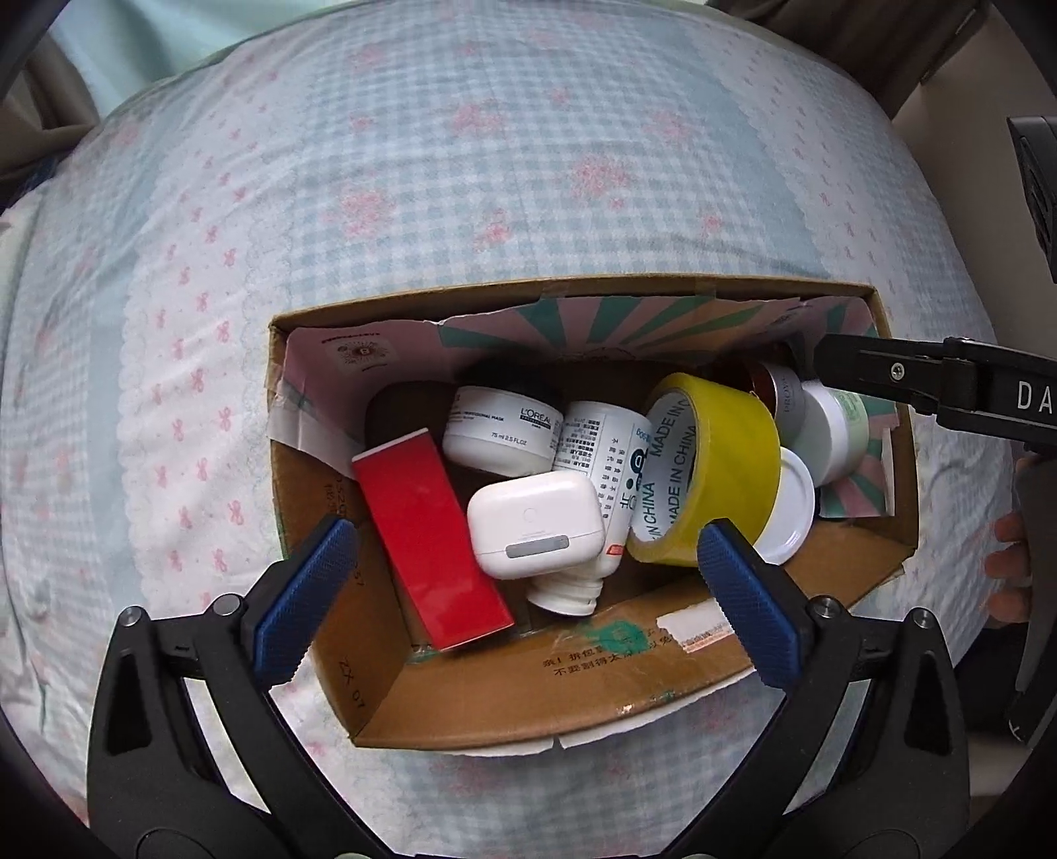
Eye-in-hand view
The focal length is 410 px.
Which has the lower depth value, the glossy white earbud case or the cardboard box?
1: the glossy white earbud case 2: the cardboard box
2
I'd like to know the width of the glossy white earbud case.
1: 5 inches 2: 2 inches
2
